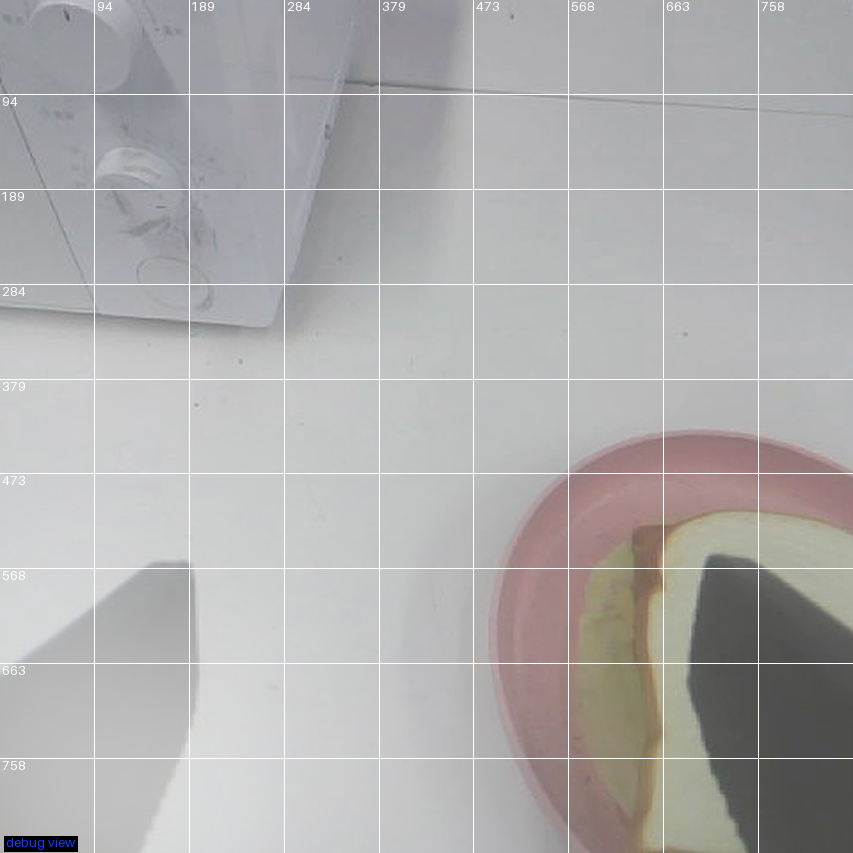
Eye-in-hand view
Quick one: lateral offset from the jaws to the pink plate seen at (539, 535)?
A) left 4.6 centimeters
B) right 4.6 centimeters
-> B)
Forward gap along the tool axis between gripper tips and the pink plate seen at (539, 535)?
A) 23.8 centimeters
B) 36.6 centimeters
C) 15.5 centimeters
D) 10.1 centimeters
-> A)
